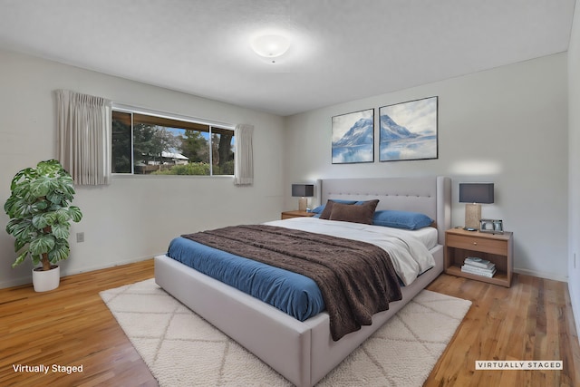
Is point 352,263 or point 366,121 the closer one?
point 352,263

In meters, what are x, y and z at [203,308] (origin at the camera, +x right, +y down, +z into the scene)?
(-0.72, 0.96, 2.28)

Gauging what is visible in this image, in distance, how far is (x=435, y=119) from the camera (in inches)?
154

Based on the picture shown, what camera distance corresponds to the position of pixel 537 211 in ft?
10.5

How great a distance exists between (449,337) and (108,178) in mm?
4238

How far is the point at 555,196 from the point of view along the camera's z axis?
3.10 metres

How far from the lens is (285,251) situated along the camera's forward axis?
7.68 ft

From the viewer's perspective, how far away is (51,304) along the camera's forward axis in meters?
2.68

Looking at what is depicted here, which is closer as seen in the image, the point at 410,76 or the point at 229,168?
the point at 410,76

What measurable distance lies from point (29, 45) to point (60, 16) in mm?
928

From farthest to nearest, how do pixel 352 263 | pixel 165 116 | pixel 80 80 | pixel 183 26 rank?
pixel 165 116
pixel 80 80
pixel 183 26
pixel 352 263

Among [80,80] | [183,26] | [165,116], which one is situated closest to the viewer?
[183,26]

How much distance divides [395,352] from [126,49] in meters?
3.82

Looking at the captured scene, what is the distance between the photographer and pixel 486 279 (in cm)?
315

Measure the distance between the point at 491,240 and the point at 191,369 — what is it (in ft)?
10.6

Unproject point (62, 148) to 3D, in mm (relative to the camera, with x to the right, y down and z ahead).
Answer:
(-2805, -558, 3350)

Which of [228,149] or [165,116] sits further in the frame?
[228,149]

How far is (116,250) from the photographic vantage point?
3.83 m

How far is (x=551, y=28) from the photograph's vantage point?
259 centimetres

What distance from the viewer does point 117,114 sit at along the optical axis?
386 centimetres

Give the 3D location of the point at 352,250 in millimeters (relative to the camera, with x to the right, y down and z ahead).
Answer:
(535, 492, 2348)

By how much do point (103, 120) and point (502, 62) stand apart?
5116 mm

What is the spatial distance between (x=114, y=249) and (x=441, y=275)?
438 cm
